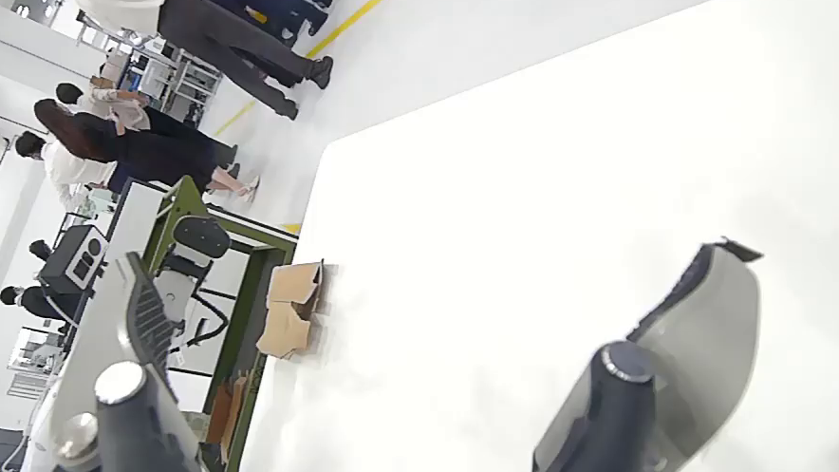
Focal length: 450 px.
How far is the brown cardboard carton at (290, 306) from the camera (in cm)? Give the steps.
Physical span ≈ 13.5 cm
Edges: (280, 356), (299, 265)
Apparent span = √((299 − 280)² + (356 − 265)²) = 93 px
Depth = focal length × physical span ÷ apparent span = 450 × 13.5 ÷ 93 = 65.3 cm
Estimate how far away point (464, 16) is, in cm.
174.8
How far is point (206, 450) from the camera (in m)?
1.257
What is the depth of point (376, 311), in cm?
55.0
